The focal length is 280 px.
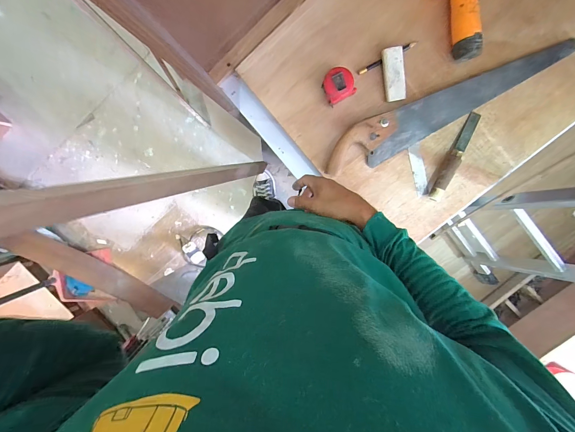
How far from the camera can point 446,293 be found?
15.14 inches

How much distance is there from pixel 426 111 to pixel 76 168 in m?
1.65

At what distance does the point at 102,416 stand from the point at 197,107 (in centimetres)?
143.9

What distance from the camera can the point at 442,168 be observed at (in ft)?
1.98

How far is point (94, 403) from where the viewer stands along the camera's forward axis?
0.20m

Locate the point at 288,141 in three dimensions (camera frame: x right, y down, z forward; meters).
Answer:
(0.005, -0.173, 0.646)

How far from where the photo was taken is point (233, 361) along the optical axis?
0.21 metres

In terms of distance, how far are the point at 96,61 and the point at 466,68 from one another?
1.62 m

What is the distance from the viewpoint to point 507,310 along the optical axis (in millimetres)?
1354

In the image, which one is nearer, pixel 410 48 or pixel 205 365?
pixel 205 365

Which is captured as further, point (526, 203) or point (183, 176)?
point (526, 203)

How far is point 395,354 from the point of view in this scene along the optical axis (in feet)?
0.69

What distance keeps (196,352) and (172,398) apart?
0.106ft

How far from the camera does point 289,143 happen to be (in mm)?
648

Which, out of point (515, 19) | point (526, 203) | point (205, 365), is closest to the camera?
point (205, 365)

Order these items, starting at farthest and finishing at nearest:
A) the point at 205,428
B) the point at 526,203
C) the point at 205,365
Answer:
the point at 526,203, the point at 205,365, the point at 205,428

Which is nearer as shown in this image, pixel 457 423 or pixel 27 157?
pixel 457 423

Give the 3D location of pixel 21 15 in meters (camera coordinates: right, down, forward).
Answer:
(-1.324, -1.002, 1.460)

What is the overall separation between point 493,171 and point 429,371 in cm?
59.5

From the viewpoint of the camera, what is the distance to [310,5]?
0.60 m

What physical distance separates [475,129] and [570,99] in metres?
0.20

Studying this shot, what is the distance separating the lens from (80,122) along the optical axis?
1.46m

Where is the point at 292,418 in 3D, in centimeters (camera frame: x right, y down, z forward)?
(0.4, 12.6, 17.2)
